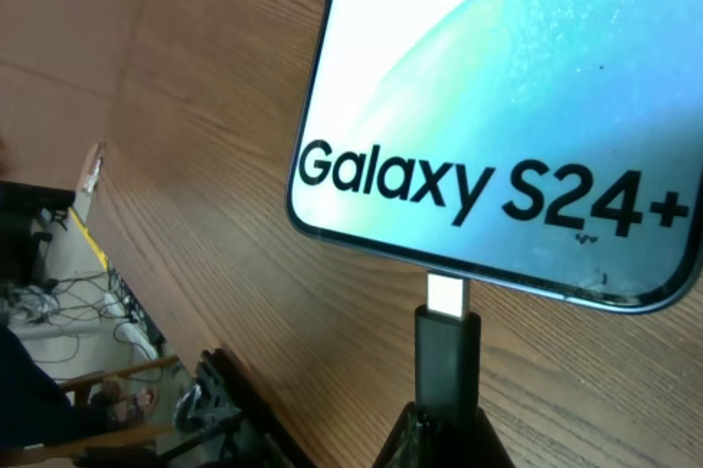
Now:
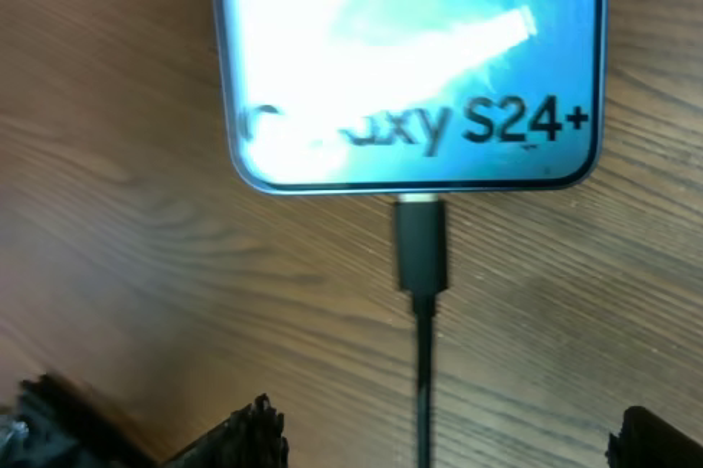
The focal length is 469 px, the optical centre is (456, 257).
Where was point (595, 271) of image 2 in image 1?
out of view
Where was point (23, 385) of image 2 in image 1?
[204, 354]
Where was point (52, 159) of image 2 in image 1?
[258, 172]
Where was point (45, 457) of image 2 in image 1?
[214, 418]
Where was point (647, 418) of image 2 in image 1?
on the gripper
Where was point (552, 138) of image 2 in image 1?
moved
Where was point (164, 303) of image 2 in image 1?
[329, 306]
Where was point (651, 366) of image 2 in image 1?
out of view
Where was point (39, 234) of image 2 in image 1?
[236, 231]
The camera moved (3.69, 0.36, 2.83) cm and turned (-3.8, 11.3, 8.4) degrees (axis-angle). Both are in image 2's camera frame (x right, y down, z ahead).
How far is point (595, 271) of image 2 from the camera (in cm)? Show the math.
Match in image 1: out of view, so can't triangulate
Estimated depth ≈ 22.9 cm
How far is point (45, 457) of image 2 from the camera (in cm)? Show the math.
Match in image 1: (214, 418)
Lens distortion: small
Without the rotation = (214, 418) rotated by (3.8, -11.3, -8.4) degrees = (119, 446)
Disparity in x = 119 − 45 = 74 px
Pixels from centre = 119 − 456 = -337 px
Depth = (focal length × move right − pixels from centre × move ahead) ÷ disparity = (469 × 3.69 − (-337) × 2.83) ÷ 74 = (1730.61 − (-953.71)) ÷ 74 = 2684.32 ÷ 74 = 36.3 cm
